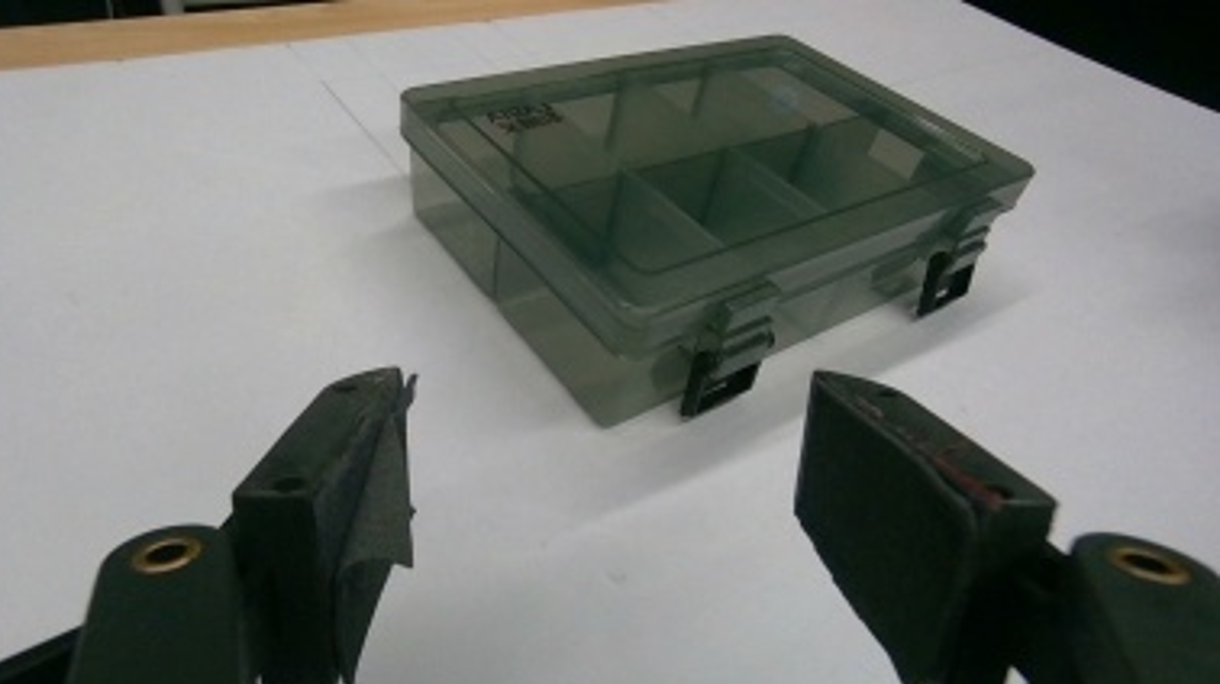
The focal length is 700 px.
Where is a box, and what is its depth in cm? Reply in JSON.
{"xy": [669, 233], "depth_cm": 21.8}
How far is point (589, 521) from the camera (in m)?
0.19
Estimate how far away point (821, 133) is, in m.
0.28
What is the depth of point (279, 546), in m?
0.07
